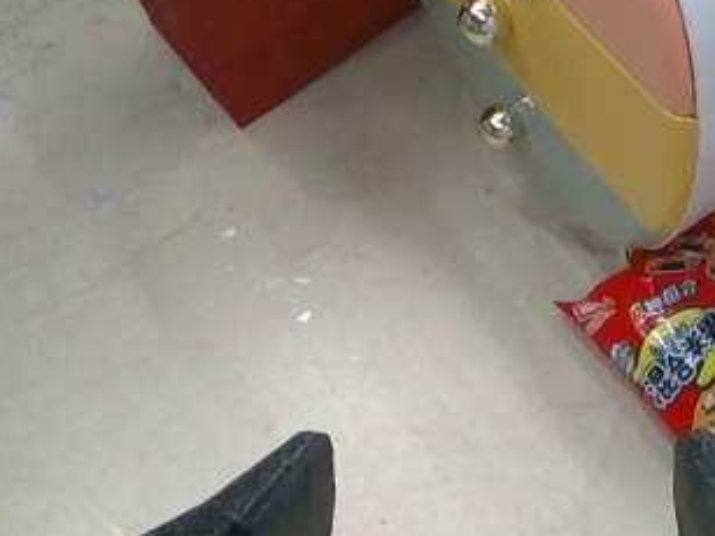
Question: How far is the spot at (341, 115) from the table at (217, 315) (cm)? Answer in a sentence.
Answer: I'd say 13.9 centimeters.

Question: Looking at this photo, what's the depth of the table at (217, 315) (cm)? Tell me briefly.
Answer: 51.4 centimeters from the camera.

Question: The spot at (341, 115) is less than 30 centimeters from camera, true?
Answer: No

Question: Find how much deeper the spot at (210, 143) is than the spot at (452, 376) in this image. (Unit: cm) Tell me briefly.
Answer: Around 10.0 centimeters deeper.

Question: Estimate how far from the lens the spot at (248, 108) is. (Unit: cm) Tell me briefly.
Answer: Somewhere near 55.5 centimeters.

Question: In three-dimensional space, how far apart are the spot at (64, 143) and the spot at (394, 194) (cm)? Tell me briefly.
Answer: Approximately 20.9 centimeters.

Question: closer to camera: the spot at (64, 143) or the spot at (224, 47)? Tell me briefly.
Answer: Looks like the spot at (224, 47).

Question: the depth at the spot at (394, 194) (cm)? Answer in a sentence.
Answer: Its depth is about 52.3 centimeters.

